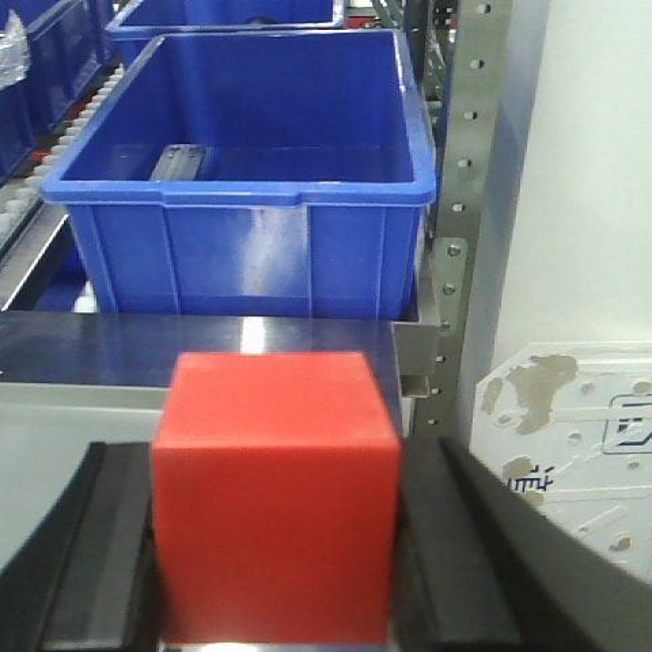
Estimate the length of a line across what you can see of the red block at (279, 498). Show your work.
Real size ≈ 3.3 cm
Opposite edges: (154, 498), (398, 498)
Apparent size = 398 − 154 = 244 px
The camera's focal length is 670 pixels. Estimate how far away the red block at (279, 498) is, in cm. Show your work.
Depth = focal length × real size ÷ apparent size = 670 × 3.3 ÷ 244 = 9.1 cm
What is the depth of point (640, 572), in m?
0.964
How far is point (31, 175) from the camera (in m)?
0.961
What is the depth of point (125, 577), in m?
0.094
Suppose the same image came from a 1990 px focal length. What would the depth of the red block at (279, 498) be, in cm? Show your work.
Depth = focal length × real size ÷ apparent size = 1990 × 3.3 ÷ 244 = 26.9 cm
